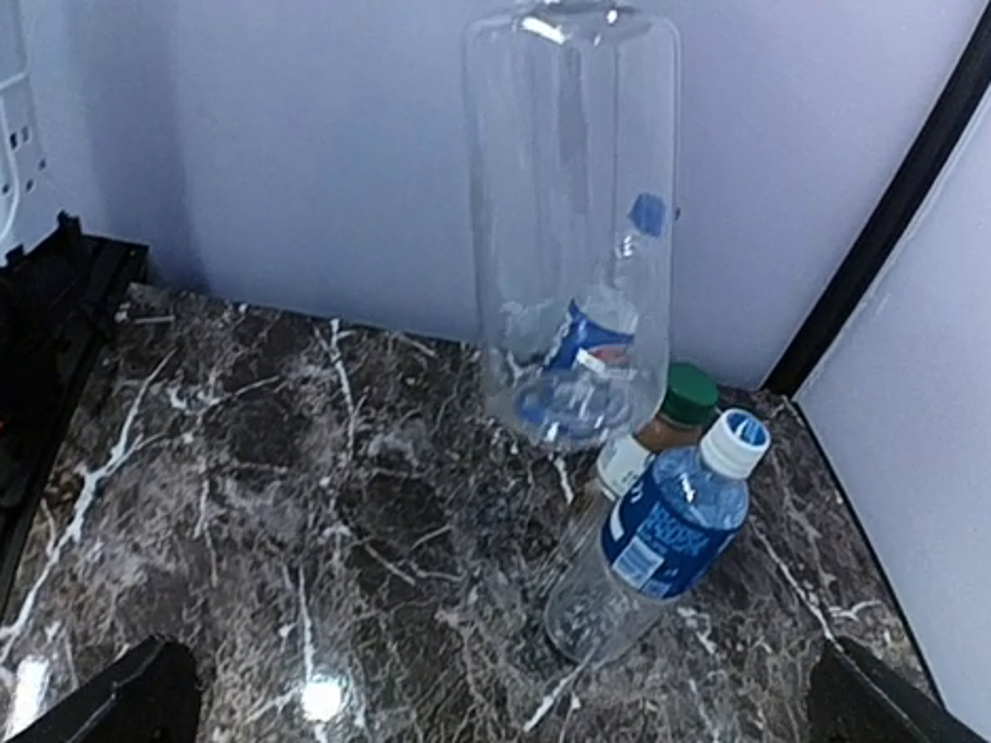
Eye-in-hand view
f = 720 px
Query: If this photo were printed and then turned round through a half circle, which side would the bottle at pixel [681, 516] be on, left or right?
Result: left
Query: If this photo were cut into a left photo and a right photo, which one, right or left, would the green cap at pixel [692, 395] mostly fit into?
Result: right
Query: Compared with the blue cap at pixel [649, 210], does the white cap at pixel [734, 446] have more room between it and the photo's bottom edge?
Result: no
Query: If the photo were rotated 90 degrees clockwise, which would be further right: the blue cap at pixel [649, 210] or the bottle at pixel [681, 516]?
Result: the blue cap
